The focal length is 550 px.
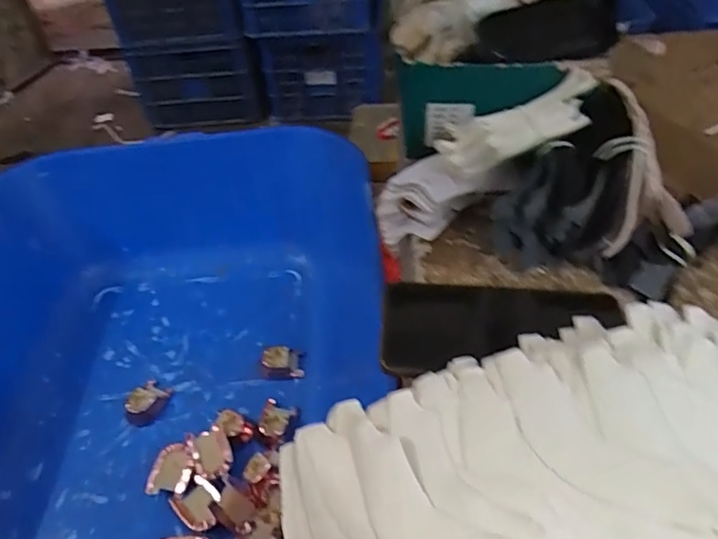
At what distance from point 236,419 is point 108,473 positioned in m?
0.150

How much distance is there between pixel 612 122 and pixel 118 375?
0.615 metres

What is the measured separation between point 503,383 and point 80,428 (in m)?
0.527

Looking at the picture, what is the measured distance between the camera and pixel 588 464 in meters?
0.272

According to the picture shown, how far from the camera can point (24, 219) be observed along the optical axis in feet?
2.299

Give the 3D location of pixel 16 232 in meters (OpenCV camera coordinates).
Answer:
(-0.445, -0.048, 0.705)

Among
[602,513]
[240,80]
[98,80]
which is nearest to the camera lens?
[602,513]

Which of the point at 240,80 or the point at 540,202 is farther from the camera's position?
the point at 240,80

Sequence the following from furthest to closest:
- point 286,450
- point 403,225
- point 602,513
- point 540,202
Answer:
point 403,225 > point 540,202 > point 286,450 > point 602,513

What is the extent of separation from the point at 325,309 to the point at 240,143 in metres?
0.257

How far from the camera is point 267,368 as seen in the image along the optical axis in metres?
0.656

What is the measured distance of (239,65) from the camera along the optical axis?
5.801ft

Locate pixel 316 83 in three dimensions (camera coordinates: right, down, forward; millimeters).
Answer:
(-148, -644, 1880)

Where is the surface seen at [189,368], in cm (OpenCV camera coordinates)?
(-21.1, 12.4, 67.7)

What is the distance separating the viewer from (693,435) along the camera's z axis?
0.278 m

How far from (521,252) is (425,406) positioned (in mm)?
166

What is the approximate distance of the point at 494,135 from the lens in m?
0.416

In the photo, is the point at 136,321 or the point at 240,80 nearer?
the point at 136,321

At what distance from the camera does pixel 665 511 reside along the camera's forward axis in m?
0.250

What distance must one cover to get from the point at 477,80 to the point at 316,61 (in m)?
1.383

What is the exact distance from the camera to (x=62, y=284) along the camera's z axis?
74.3 cm

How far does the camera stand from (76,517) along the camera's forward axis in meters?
0.562

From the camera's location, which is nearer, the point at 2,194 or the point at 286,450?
the point at 286,450
